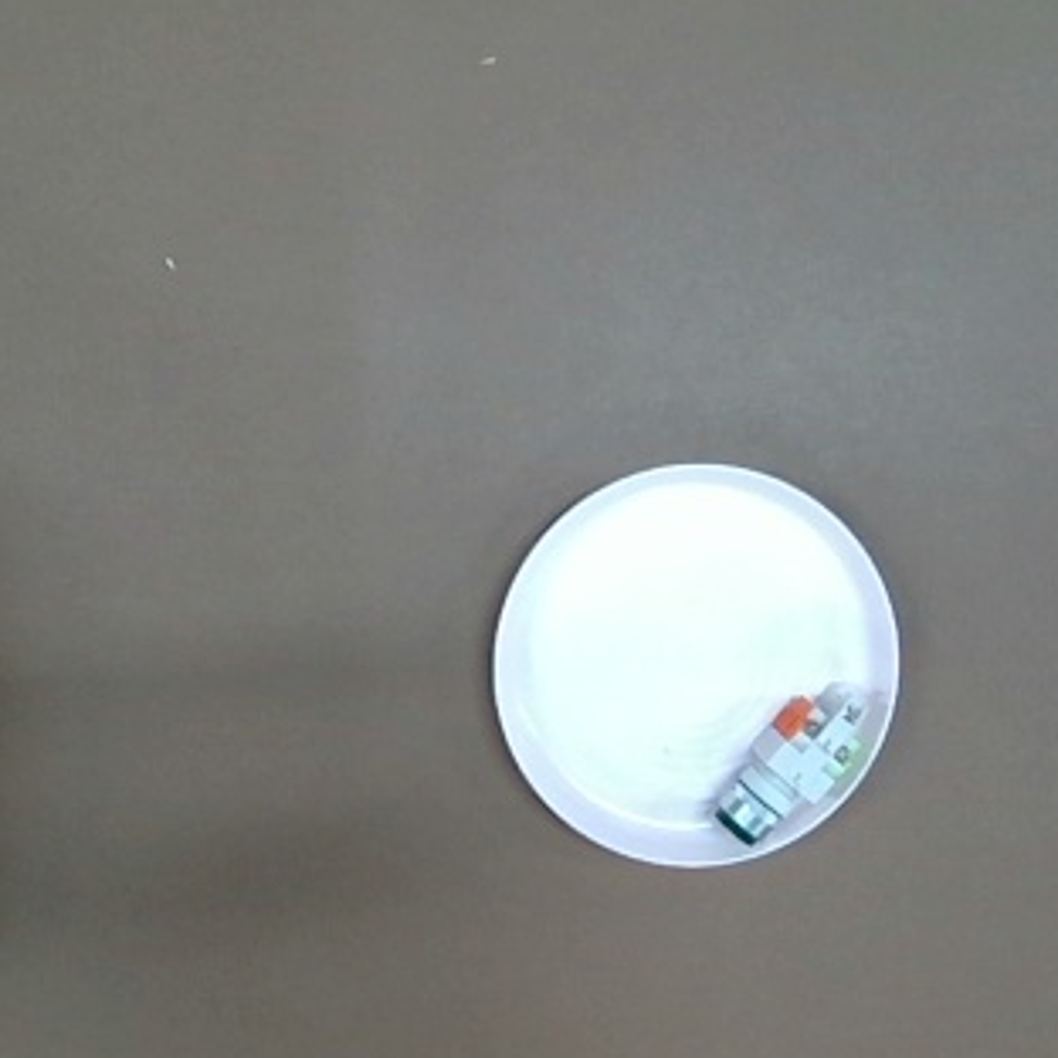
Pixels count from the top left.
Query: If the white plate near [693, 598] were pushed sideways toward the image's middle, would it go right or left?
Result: Left.
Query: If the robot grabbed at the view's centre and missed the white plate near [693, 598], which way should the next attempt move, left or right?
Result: Right.
